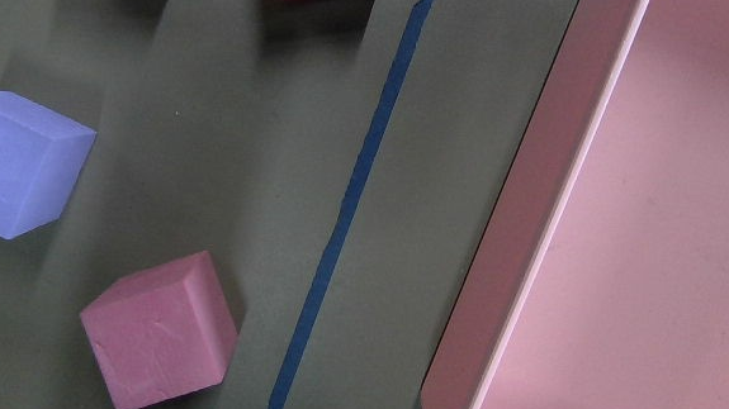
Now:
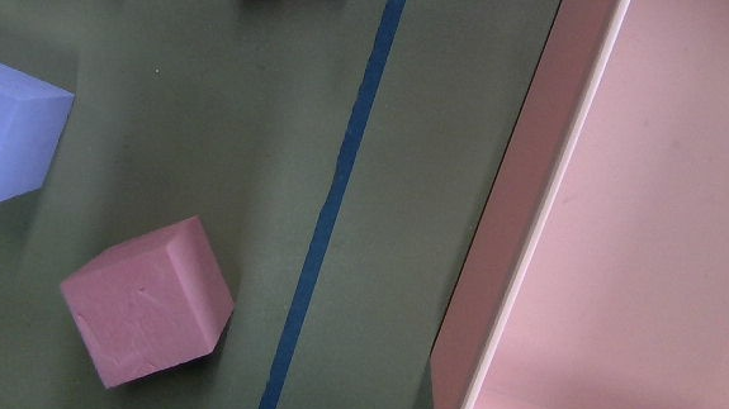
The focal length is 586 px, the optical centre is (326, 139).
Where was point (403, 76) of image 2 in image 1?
[406, 129]
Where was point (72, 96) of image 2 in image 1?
[95, 134]
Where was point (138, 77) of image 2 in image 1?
[159, 119]
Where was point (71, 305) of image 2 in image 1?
[90, 334]
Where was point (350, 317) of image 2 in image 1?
[347, 351]
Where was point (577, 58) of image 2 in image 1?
[567, 127]
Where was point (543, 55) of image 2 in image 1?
[533, 115]
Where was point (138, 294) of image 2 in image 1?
[155, 325]
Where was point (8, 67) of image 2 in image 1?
[35, 104]
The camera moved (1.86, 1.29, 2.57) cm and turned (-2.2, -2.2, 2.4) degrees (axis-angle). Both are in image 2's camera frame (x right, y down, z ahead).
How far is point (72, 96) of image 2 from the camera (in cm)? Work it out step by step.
In image 1: (95, 134)
Lens distortion: small
With the camera's turn undone = (95, 134) rotated by (2.2, 2.2, -2.4) degrees = (120, 121)
Shift in x = 120 - 72 = 48 px
Pixels from centre = 120 - 326 = -206 px
Depth = (focal length * move right - pixels from centre * move ahead) / shift = (586 * 1.86 - (-206) * 2.57) / 48 = (1089.96 - (-529.42)) / 48 = 1619.38 / 48 = 33.7 cm
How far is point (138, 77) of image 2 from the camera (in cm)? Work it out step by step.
In image 1: (159, 119)
Lens distortion: small
With the camera's turn undone = (159, 119) rotated by (2.2, 2.2, -2.4) degrees = (182, 103)
Shift in x = 182 - 138 = 44 px
Pixels from centre = 182 - 326 = -144 px
Depth = (focal length * move right - pixels from centre * move ahead) / shift = (586 * 1.86 - (-144) * 2.57) / 44 = (1089.96 - (-370.08)) / 44 = 1460.04 / 44 = 33.2 cm
